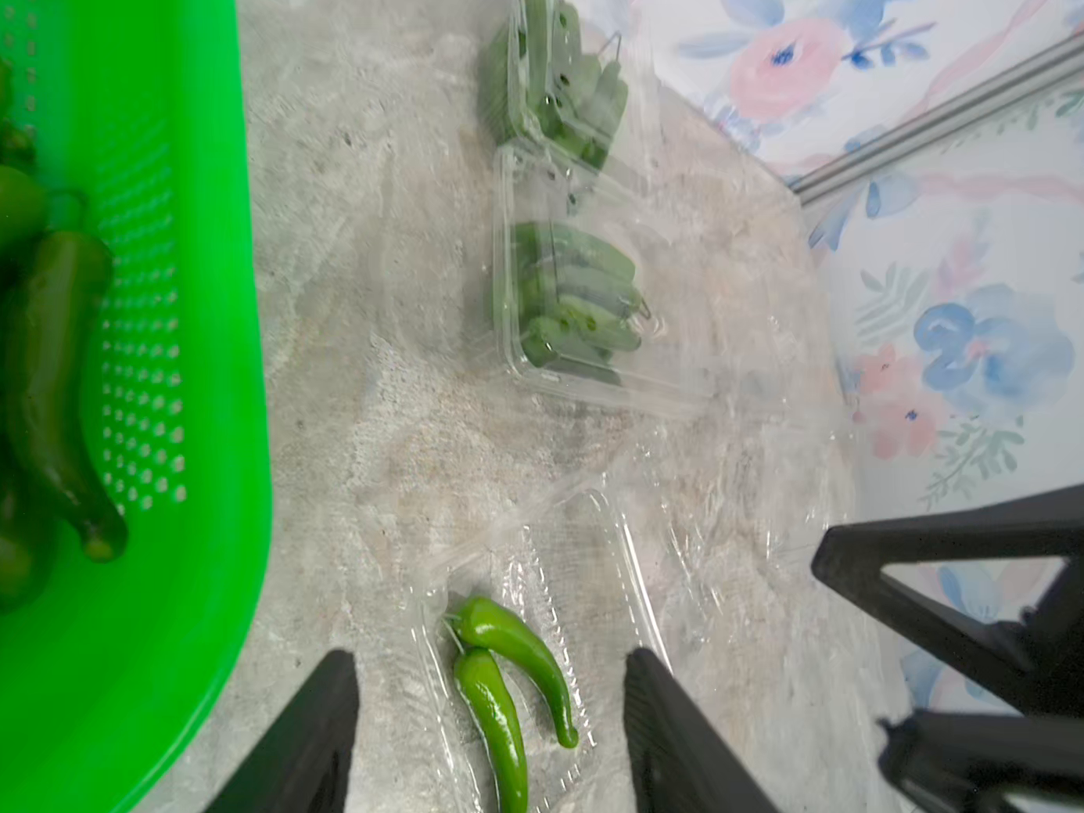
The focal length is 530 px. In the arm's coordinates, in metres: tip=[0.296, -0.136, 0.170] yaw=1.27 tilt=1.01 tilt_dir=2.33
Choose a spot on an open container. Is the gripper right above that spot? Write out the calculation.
Open container: pixel (597, 566)
Spot straight below the gripper: (254, 622)
Gap right in the image ≈ 0.204 m
Gap up in the image ≈ 0.022 m
Image right, in the arm's axes = (cos(yaw), sin(yaw)) = (cos(1.27), sin(1.27)) = (0.296, 0.955)
Image up, in the arm's axes = (-sin(yaw), cos(yaw)) = (-0.955, 0.296)
Move = gap right * image right + gap up * image up = 0.204 * (0.296, 0.955) + 0.022 * (-0.955, 0.296) = (0.039, 0.201) m
Goal = tip + move = (0.296, -0.136) + (0.039, 0.201) = (0.335, 0.065) m
Distance to move = sqrt(0.039^2 + 0.201^2) = 0.205 m
Lined up (within 0.02 m)? 0.205 >= 0.02, so no
